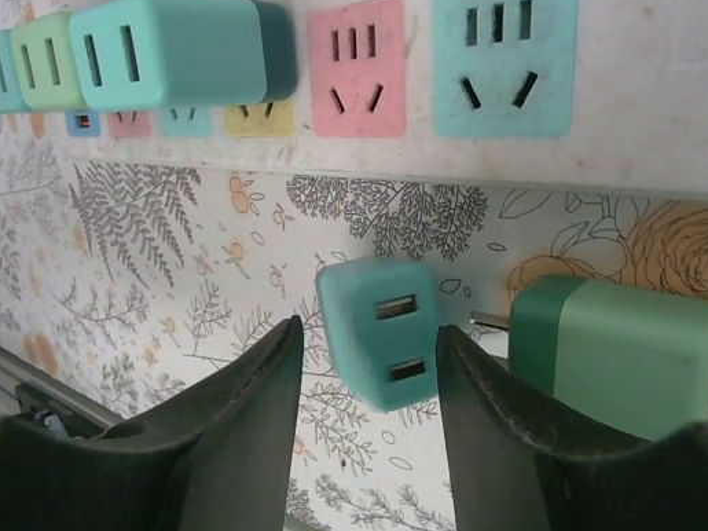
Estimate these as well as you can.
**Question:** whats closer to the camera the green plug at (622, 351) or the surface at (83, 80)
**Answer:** The green plug at (622, 351).

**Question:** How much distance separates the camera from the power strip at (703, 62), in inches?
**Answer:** 3.6in.

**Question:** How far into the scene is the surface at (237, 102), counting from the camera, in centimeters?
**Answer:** 14.9cm.

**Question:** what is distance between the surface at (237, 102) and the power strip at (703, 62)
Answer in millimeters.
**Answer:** 110mm.

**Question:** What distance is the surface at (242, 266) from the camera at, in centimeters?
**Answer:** 25.2cm.

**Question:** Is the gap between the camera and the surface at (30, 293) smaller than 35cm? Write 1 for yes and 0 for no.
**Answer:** 0

